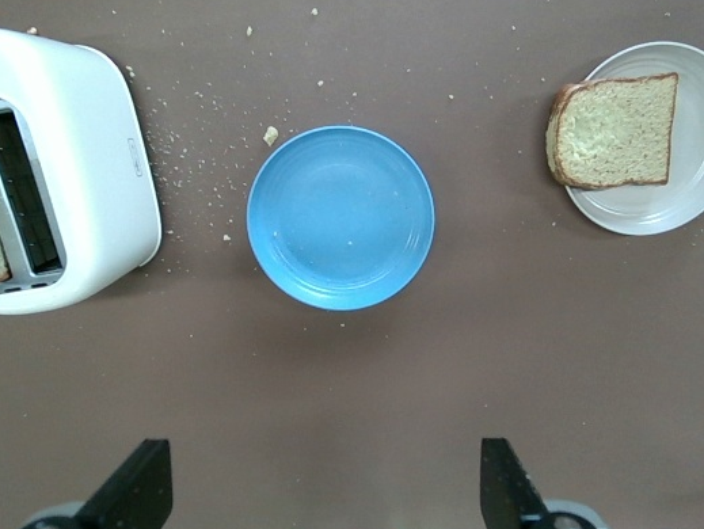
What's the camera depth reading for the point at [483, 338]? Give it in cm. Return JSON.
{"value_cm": 62.0}
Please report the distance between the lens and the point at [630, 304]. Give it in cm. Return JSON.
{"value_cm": 60.9}
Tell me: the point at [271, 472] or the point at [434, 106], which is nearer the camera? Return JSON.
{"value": "point at [434, 106]"}
